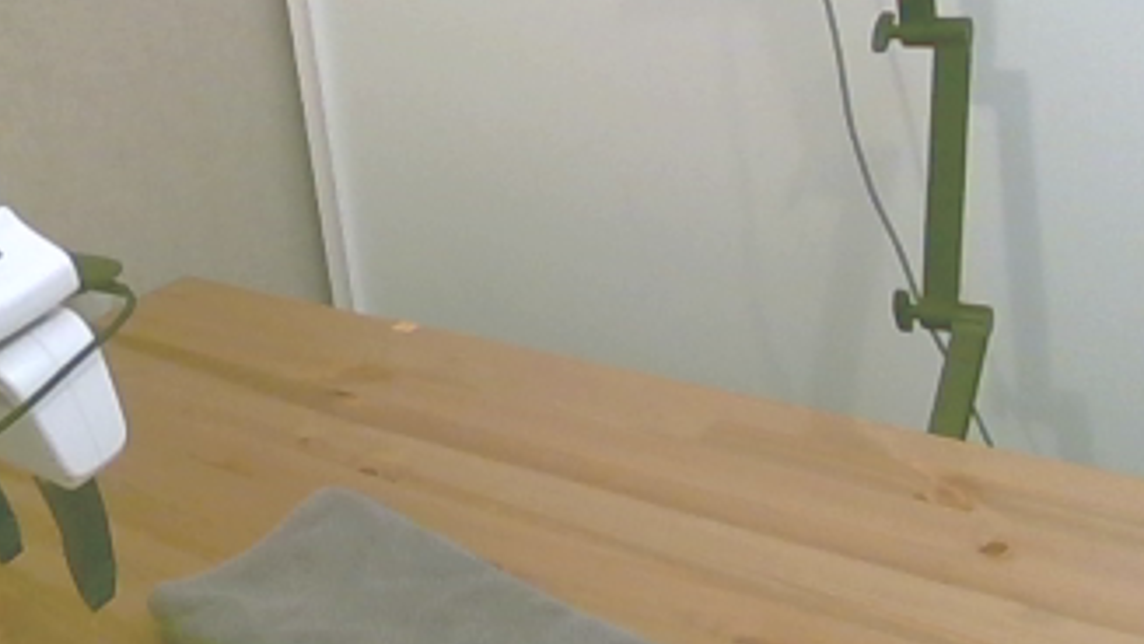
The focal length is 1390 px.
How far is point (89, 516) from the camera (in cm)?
70.8
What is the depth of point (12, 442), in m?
0.68
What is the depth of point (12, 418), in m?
0.67
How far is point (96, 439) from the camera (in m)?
0.66
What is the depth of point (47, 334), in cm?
64.7
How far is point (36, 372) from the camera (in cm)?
63.7
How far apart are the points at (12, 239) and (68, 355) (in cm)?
6.5
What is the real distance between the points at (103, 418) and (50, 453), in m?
0.03
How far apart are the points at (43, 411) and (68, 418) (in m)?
0.01
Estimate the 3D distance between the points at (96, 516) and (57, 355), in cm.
11.5
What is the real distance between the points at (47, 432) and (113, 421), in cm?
3.4
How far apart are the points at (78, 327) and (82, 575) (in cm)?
14.8
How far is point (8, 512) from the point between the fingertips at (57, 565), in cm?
4.6
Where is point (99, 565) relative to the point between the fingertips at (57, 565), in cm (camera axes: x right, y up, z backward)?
3.1, 1.3, 4.0
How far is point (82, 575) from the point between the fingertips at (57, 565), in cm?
5.4
